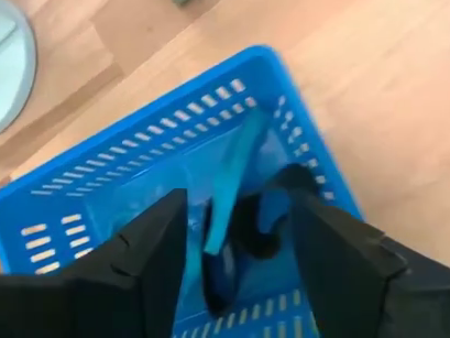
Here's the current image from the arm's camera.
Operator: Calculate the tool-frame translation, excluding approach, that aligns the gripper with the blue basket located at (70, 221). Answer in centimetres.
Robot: Move the gripper 8.7 centimetres left and 5.6 centimetres down.
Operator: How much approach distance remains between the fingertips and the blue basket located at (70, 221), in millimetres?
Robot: 79 millimetres in the pointing direction.
